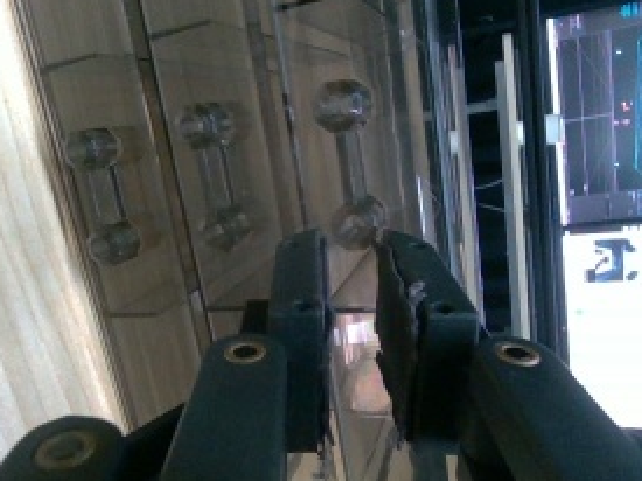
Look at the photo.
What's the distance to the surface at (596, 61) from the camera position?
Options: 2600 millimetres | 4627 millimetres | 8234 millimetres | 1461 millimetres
1461 millimetres
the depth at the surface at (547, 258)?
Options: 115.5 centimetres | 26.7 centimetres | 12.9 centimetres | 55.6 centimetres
115.5 centimetres
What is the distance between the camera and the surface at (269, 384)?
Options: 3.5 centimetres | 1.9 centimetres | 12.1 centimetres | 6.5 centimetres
6.5 centimetres
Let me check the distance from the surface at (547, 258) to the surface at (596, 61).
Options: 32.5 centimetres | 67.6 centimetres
67.6 centimetres
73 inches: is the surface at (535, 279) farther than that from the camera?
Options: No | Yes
No
